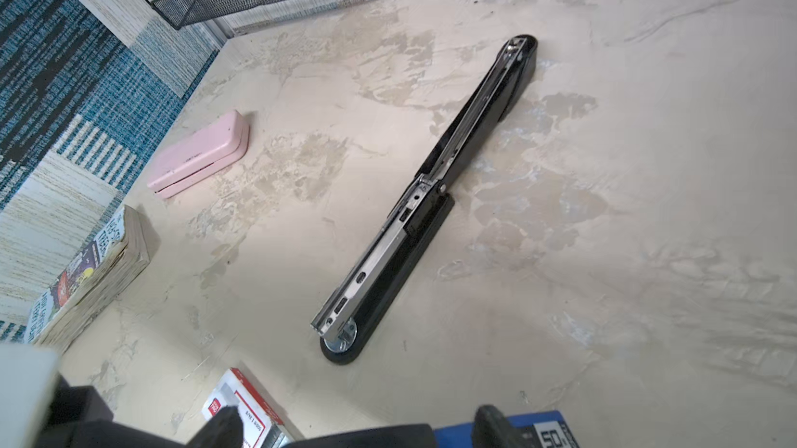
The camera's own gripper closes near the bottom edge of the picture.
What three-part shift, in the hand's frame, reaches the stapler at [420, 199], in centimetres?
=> Right 5.0 cm, then up 0.7 cm, then forward 16.7 cm
